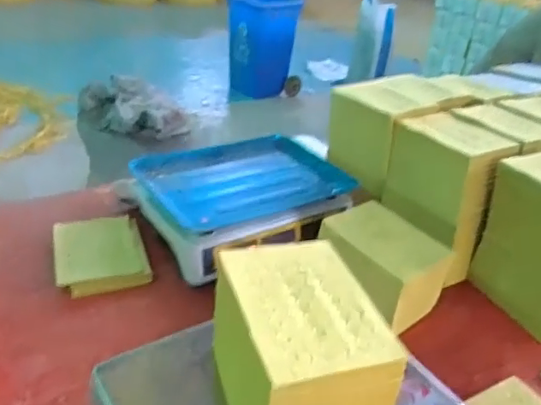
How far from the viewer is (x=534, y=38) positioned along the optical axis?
1531mm

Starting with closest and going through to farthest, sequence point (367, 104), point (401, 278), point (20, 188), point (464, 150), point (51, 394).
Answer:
point (51, 394) → point (401, 278) → point (464, 150) → point (367, 104) → point (20, 188)

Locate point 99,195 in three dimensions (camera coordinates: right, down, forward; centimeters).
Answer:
(-30.8, -1.3, 96.0)

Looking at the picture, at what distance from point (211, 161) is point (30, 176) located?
185.5 centimetres

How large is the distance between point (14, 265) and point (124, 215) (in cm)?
18.1

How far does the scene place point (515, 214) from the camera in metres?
0.736

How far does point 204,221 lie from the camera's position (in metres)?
0.763

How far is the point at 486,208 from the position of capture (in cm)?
79.0

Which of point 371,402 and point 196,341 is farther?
point 196,341

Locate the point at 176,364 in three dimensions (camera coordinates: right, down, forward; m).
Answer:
(-0.093, 0.161, 0.527)

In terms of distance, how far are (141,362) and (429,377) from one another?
0.955 feet

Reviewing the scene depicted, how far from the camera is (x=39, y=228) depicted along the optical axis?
864 mm

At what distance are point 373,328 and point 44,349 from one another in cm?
43.2

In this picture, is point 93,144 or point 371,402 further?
point 93,144

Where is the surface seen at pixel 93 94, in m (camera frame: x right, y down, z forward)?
(-0.649, -0.398, 1.956)

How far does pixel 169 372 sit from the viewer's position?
0.524m

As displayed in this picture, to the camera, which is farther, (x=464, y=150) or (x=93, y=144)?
(x=93, y=144)

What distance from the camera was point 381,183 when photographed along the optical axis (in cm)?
91.0

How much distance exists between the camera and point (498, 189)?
30.05 inches

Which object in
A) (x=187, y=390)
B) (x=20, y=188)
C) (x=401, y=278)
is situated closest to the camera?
(x=187, y=390)

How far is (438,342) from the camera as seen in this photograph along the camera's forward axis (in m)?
0.731

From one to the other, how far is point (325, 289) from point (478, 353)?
0.343 m

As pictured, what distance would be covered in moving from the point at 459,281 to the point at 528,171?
20.8cm
